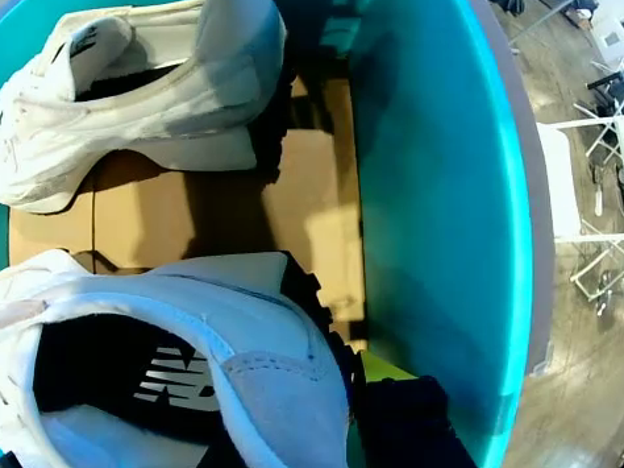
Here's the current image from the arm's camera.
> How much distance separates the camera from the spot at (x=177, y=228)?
Around 18.1 cm.
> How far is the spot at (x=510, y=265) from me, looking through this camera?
Roughly 6.2 cm from the viewpoint.
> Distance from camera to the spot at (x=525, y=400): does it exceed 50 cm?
yes
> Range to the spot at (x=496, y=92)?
Maybe 6.2 cm.
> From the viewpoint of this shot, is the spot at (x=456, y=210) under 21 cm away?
yes
